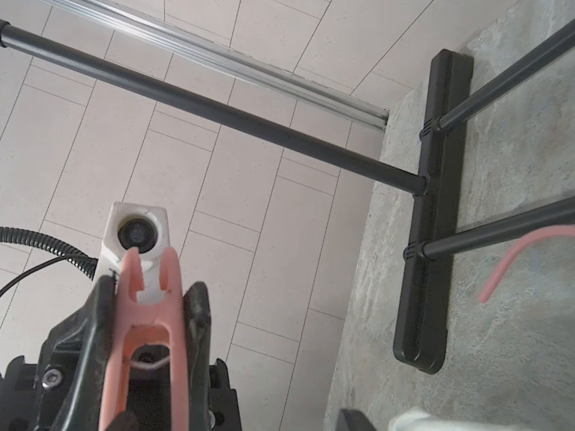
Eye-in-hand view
The pink clothespin at <147, 320>: lateral and vertical shift needed to align the TCP (inches)? Use a full sentence.
=> In the wrist camera view, aligning the jaws with the pink clothespin at <147, 320> takes a move of 1.1 in left and 0.3 in up.
How far is the pink clothespin at <147, 320> beyond where the jaws currently end, along the gripper axis (inches)? Use a full sentence.
=> Depth-wise, along the approach, the pink clothespin at <147, 320> lies in front of the fingers by 1.0 in.
